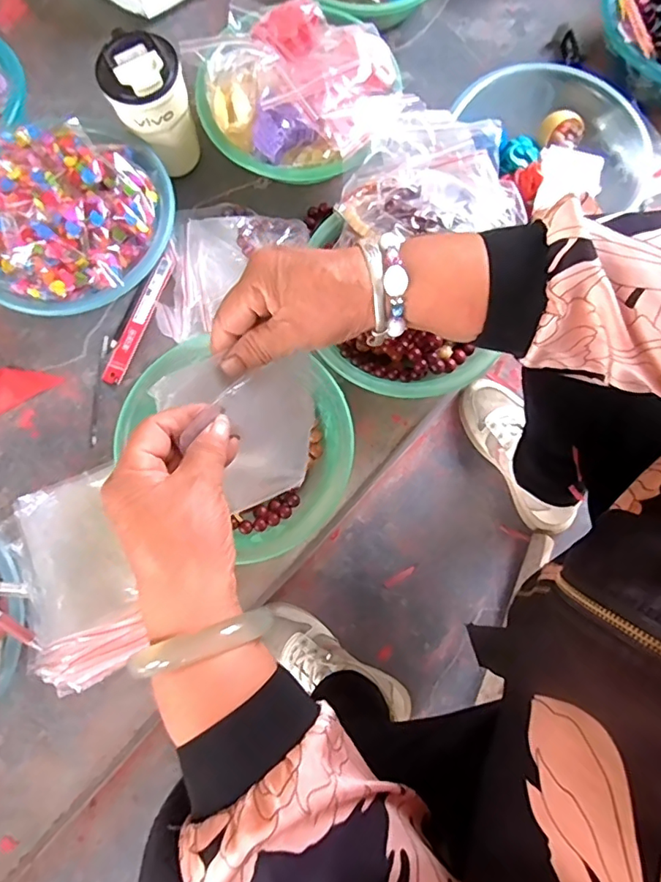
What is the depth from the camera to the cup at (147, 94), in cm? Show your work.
Edges: (117, 29), (189, 173)
Physical size parallel to the image plane: about 18.7 cm
Size in pixels = sqrt((189 - 117)^2 + (173 - 29)^2) = 161 px
Focal length: about 520 px
Distance from the camera = focal length * physical size / size in pixels = 520 * 18.7 / 161 = 60.4 cm
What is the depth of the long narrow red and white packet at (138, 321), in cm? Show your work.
Edges: (173, 245), (108, 384)
Physical size parallel to the image plane: about 18.5 cm
Size in pixels = sqrt((173 - 108)^2 + (384 - 245)^2) = 153 px
Distance from the camera = focal length * physical size / size in pixels = 520 * 18.5 / 153 = 62.9 cm
